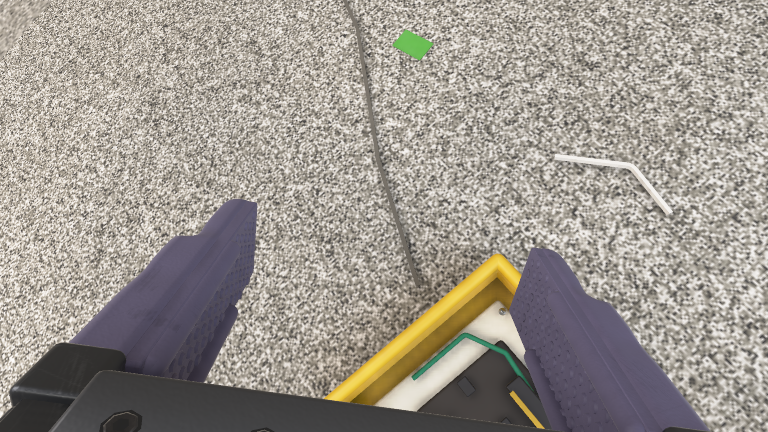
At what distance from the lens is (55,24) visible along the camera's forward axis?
1273 millimetres

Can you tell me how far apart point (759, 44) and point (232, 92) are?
1075mm

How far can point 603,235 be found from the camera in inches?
29.13

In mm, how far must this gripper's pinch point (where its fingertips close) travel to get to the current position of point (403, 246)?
658

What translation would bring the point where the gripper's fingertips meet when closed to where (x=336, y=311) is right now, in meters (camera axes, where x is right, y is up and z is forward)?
(-0.092, -0.164, 0.656)

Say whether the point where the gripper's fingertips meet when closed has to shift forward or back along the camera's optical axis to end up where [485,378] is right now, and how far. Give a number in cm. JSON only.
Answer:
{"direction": "forward", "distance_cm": 51.3}

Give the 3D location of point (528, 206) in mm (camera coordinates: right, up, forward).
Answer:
(264, 17, 785)

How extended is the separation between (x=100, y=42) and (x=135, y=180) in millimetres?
485

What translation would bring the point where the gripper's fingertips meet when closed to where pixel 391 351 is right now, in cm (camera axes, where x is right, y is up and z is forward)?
(0.9, -19.2, 50.3)

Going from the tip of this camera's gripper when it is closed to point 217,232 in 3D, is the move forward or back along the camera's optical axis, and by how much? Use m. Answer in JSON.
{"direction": "back", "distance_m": 0.032}

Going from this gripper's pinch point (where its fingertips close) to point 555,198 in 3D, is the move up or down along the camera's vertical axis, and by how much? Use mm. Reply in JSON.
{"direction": "up", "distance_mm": 47}

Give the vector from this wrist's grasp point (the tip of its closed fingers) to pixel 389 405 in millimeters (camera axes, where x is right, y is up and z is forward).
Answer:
(7, -293, 546)

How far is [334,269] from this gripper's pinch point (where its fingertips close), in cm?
69.5

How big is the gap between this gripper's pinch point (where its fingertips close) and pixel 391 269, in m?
0.66

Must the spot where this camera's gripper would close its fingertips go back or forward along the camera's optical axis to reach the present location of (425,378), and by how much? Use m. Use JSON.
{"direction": "forward", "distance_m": 0.546}

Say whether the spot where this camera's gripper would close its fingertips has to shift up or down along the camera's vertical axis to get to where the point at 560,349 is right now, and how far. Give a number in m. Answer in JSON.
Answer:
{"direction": "down", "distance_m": 0.022}

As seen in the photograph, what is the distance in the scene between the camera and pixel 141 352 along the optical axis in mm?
78

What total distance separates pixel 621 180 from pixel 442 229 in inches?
12.85

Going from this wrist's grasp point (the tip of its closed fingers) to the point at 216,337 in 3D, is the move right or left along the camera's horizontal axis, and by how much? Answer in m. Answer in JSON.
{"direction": "left", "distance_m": 0.047}

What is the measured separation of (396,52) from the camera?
0.96 m
